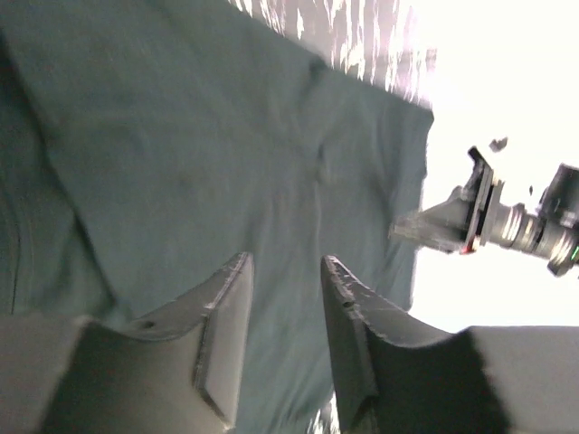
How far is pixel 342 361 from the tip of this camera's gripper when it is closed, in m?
0.060

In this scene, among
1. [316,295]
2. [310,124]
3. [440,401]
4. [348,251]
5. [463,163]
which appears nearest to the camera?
[440,401]

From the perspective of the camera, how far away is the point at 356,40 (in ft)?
1.308

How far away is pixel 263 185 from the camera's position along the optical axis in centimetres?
28.4

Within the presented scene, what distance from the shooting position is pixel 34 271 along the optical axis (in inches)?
6.17

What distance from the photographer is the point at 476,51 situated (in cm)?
71.4

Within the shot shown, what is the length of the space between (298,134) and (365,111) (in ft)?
0.502

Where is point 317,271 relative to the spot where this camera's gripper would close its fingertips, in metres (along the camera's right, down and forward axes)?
(0.031, 0.036, 0.230)

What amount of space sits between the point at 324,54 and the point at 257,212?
17.9 centimetres

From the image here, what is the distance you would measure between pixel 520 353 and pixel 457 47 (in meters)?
0.852

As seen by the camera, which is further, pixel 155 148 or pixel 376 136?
pixel 376 136

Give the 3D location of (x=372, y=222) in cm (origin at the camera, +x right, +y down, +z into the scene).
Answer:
(11.4, 0.4, 49.5)

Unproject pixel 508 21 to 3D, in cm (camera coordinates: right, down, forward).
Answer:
(36.5, -33.4, 58.4)

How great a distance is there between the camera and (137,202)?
0.195 meters

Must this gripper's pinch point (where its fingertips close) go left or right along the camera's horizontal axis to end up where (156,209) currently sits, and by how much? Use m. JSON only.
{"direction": "left", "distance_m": 0.076}

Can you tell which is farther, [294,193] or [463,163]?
[463,163]

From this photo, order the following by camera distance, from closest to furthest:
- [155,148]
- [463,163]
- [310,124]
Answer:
[155,148] → [310,124] → [463,163]

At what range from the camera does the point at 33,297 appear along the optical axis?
0.516 feet

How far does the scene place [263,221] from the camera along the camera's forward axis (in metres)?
0.291

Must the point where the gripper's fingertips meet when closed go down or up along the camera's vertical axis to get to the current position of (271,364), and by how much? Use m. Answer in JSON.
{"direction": "down", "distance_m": 0.116}

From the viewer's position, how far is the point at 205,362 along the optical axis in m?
0.073

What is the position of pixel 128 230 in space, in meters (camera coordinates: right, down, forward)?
(-0.089, 0.005, 0.192)

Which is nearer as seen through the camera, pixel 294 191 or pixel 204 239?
pixel 204 239

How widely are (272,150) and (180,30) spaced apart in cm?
10.9

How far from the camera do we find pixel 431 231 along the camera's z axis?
41.6 centimetres

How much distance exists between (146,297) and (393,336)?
175mm

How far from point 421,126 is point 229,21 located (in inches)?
19.68
